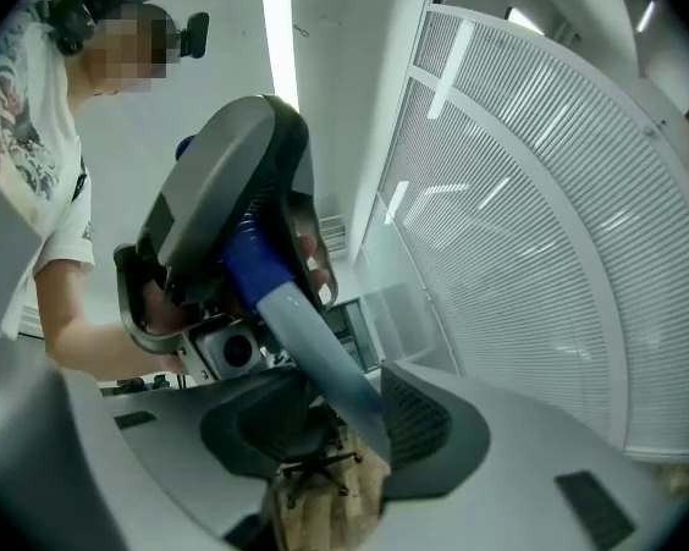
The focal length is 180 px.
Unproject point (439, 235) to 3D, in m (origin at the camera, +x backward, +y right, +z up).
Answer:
(-1.305, 0.721, 0.307)

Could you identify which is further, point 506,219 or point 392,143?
point 392,143

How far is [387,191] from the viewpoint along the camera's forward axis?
1826 mm

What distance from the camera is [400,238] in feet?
6.156

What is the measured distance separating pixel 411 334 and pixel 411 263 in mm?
991

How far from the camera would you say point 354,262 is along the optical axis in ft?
13.014

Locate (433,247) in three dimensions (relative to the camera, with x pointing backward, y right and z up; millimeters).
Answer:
(-1419, 723, 229)

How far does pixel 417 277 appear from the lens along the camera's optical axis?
69.71 inches

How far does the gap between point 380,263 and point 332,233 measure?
1.810 meters

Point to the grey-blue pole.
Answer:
(315, 352)

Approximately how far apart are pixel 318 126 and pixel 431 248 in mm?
2458

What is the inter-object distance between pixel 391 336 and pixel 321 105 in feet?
12.199

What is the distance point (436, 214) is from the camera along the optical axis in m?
1.260

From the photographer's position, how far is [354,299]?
4416 millimetres

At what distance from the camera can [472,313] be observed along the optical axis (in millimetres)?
1166

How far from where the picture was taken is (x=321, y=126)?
2.336 meters

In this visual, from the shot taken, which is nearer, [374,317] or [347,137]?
[347,137]
